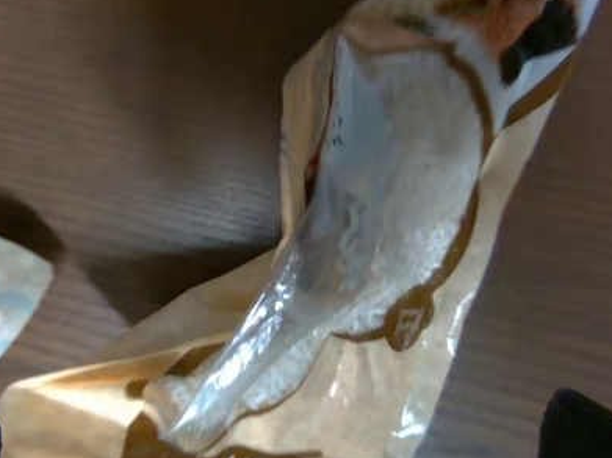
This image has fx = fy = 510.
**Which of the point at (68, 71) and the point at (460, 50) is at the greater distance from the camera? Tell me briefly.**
Looks like the point at (68, 71).

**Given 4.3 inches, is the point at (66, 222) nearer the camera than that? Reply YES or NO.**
NO

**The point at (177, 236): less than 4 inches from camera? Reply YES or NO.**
NO

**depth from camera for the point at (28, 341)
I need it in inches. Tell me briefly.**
Around 7.6 inches.

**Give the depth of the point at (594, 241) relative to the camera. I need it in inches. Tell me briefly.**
7.4 inches, roughly.

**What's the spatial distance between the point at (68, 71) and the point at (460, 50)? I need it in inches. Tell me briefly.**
Approximately 5.0 inches.

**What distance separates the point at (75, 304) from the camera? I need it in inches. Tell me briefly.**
Roughly 7.5 inches.

